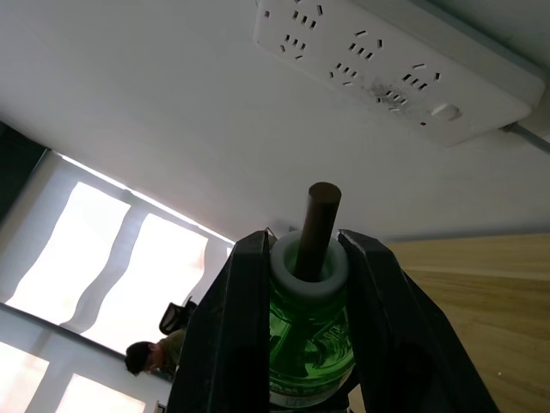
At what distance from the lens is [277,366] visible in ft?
0.300

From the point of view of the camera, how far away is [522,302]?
352 mm

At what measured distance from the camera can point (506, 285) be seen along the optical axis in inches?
15.01

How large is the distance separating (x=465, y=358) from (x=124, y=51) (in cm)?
46.5

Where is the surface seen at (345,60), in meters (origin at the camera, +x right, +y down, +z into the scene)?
(0.045, -0.097, 0.220)

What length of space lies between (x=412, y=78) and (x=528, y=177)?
0.572 ft

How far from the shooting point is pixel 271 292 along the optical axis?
85 mm

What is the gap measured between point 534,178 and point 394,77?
0.184 metres

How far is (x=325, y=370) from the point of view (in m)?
0.093

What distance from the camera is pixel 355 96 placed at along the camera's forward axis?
0.830 ft

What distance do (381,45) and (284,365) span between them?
7.47 inches

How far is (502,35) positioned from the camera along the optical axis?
0.634 ft

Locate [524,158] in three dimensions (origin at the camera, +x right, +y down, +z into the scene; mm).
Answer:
(206, -40, 275)

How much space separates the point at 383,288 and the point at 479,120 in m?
0.205

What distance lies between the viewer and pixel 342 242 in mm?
94

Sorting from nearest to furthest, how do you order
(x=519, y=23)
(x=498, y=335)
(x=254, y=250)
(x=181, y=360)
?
(x=181, y=360) → (x=254, y=250) → (x=519, y=23) → (x=498, y=335)

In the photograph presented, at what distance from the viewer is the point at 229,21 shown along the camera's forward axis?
27.6 centimetres

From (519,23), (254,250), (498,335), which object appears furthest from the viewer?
(498,335)

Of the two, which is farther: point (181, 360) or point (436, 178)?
point (436, 178)

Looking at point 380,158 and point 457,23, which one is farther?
point 380,158

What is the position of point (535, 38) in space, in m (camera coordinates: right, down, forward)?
(0.147, -0.096, 0.188)

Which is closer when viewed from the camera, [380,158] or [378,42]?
[378,42]

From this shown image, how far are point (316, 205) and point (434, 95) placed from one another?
18.5cm
